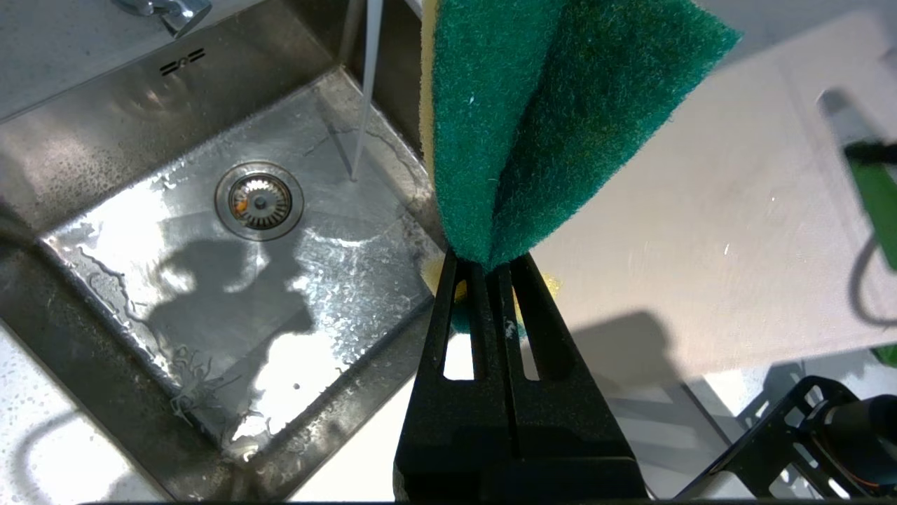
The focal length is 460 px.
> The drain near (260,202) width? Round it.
11 cm
